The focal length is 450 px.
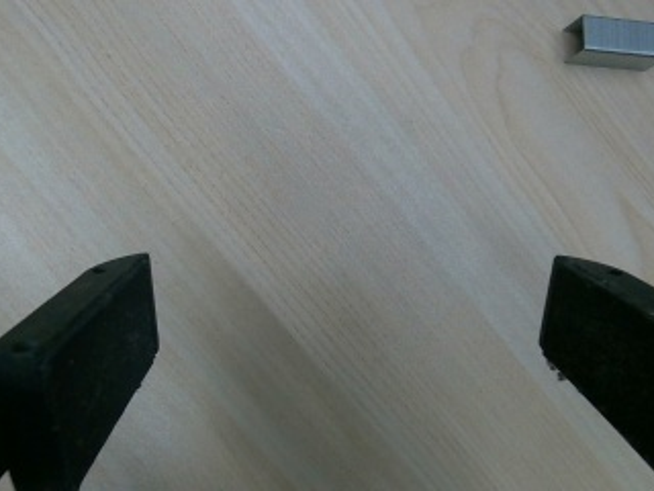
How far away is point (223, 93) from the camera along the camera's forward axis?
0.136 m

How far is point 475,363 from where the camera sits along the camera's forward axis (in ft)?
0.488

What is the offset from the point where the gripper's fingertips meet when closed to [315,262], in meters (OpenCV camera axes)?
(-0.008, -0.001, 0.027)

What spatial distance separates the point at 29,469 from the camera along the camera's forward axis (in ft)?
0.198

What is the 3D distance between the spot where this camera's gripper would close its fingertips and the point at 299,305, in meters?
0.031

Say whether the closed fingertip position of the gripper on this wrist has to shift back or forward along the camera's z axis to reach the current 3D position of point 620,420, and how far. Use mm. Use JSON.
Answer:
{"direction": "back", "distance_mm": 36}

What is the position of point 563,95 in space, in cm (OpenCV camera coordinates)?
(8.5, -5.4, 16.2)

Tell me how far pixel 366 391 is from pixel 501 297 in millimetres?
56

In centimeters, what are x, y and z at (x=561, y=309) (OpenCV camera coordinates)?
(4.7, 1.3, 9.0)

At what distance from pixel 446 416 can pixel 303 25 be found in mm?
135

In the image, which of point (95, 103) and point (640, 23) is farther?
point (640, 23)

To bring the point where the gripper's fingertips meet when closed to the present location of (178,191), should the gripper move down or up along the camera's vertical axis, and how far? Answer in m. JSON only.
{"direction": "up", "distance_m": 0.023}

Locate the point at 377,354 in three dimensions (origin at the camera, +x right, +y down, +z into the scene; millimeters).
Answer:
(16, 35, 142)

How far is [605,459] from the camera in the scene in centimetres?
15.7

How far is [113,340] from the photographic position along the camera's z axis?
0.075m

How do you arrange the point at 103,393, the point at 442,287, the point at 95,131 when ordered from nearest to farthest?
1. the point at 103,393
2. the point at 95,131
3. the point at 442,287

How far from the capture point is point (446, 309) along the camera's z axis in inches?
5.81

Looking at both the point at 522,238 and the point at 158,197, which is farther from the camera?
the point at 522,238

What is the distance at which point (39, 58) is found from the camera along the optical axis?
0.412 feet

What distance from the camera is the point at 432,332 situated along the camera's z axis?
0.146 m

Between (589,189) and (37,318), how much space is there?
171 millimetres

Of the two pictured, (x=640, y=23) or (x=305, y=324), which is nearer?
(x=305, y=324)

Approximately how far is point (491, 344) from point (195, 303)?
0.320 feet

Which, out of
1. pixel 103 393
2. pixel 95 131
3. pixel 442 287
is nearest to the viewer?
pixel 103 393

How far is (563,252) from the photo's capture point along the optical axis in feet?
0.519

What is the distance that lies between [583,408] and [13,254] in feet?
0.618

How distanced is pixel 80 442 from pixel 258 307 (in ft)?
0.236
